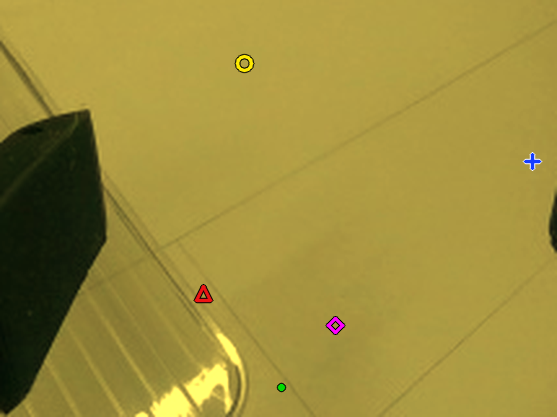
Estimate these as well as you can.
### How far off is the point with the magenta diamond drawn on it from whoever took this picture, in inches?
Measured from the camera, the point with the magenta diamond drawn on it is 7.6 in away.

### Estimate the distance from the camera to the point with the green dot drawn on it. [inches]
Judging by eye, the point with the green dot drawn on it is 7.1 in from the camera.

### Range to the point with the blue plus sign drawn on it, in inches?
The camera is separated from the point with the blue plus sign drawn on it by 9.7 in.

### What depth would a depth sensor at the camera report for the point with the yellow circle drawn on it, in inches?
The z-distance from the camera to the point with the yellow circle drawn on it is 10.5 in.

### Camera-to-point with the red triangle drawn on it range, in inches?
The range from the camera to the point with the red triangle drawn on it is 7.7 in.

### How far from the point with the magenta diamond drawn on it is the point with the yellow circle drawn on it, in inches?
The estimated distance from the point with the magenta diamond drawn on it to the point with the yellow circle drawn on it is 5.4 in.

